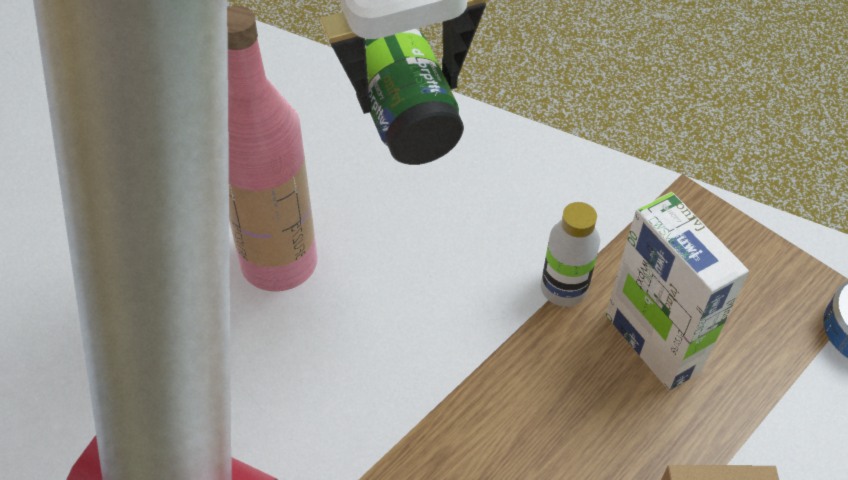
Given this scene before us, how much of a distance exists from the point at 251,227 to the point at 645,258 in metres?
0.340

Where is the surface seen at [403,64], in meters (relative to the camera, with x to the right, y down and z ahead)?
(-0.016, -0.137, 0.764)

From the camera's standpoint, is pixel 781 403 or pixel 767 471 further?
pixel 781 403

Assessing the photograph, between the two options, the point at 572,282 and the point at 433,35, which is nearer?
the point at 572,282

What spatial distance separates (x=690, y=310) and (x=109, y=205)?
50.2 cm

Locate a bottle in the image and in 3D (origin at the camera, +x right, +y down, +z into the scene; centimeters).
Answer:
(571, 255), at (13.1, 1.4, 86.7)

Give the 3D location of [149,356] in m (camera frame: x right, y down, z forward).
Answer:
(-0.140, 0.060, 0.501)

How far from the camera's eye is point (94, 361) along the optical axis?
0.518 m

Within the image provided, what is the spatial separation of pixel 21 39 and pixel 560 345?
2.390 ft

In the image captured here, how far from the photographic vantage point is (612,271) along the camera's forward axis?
95.4cm

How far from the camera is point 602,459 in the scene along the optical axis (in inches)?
32.87

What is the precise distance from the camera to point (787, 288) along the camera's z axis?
3.097 feet

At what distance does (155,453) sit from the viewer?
1.806 ft

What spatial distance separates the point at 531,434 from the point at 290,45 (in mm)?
556

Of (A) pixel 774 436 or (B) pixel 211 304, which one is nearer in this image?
(B) pixel 211 304

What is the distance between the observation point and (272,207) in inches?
33.02

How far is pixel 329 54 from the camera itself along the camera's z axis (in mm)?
1139

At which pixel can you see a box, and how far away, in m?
(673,289), 0.797 m

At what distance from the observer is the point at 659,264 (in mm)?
800
